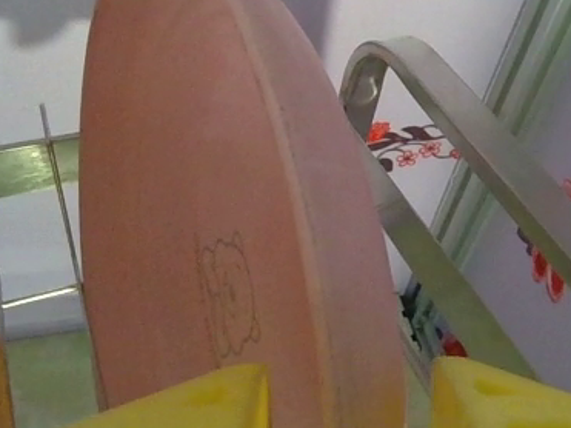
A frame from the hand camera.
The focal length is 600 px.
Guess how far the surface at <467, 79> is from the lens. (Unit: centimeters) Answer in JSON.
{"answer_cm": 46.3}
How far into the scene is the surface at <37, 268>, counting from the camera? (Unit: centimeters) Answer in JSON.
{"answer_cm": 53.0}
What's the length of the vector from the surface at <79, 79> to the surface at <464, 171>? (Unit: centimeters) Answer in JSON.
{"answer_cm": 32.8}
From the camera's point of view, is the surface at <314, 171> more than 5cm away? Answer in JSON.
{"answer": true}
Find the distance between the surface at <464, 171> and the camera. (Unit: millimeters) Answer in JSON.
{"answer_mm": 530}
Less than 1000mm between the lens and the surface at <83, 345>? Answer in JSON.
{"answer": true}
